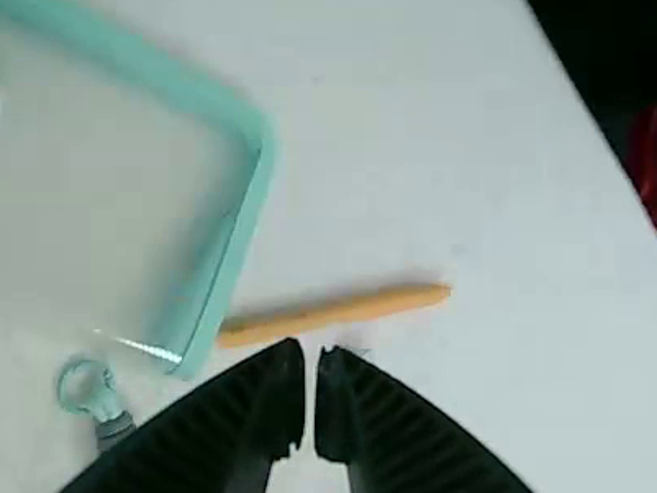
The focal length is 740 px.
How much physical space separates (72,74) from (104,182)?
0.051 m

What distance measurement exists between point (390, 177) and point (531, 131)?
120mm

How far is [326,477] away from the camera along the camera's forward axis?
40.2cm

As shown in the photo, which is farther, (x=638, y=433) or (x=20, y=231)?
(x=638, y=433)

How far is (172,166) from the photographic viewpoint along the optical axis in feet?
1.192

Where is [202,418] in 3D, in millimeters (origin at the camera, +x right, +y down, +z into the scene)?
(-19, 26, 110)

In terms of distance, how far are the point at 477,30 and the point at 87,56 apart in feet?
0.798

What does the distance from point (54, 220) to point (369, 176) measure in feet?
0.567

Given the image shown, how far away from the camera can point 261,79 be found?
0.386 m

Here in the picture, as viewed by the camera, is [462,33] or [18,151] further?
[462,33]

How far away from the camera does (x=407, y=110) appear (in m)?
0.436

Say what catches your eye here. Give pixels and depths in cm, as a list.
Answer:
- pouch (253, 172): 38.1 cm

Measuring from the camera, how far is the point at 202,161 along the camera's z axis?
370 millimetres

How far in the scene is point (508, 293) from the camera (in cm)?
47.3

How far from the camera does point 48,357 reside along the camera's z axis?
13.33 inches

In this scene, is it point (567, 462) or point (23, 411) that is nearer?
point (23, 411)

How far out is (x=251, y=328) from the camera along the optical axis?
1.263ft

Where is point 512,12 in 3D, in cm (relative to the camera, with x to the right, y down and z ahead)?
(12.0, -15.3, 48.0)
